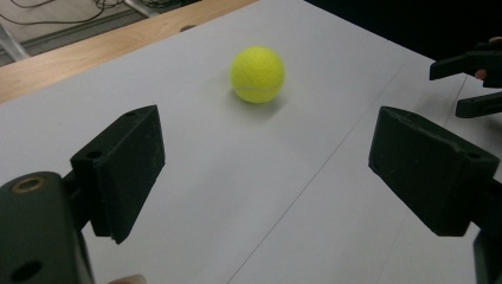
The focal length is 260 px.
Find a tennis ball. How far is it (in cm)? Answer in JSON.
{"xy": [257, 69], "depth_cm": 28.0}
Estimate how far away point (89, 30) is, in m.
1.590
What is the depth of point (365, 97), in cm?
36.7
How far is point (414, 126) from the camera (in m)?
0.079
